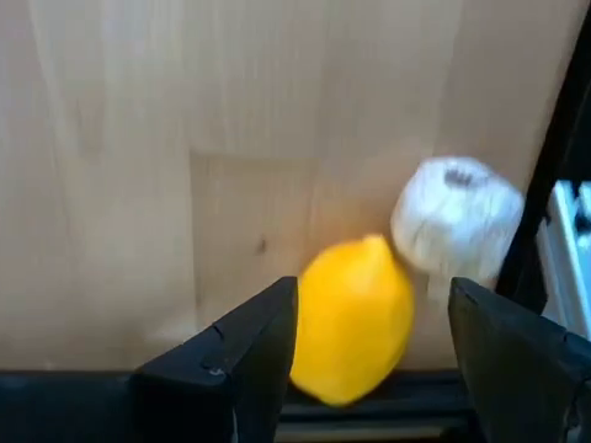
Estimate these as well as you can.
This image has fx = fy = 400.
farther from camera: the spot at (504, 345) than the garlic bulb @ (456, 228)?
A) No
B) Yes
A)
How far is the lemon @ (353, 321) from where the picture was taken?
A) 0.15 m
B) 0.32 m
A)
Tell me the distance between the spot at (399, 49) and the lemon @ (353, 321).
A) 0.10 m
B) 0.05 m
A)
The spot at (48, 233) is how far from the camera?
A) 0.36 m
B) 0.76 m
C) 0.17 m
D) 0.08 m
C)
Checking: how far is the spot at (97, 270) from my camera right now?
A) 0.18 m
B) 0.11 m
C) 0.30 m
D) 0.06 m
A)
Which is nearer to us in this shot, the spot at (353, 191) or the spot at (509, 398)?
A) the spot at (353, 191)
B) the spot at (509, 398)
B)
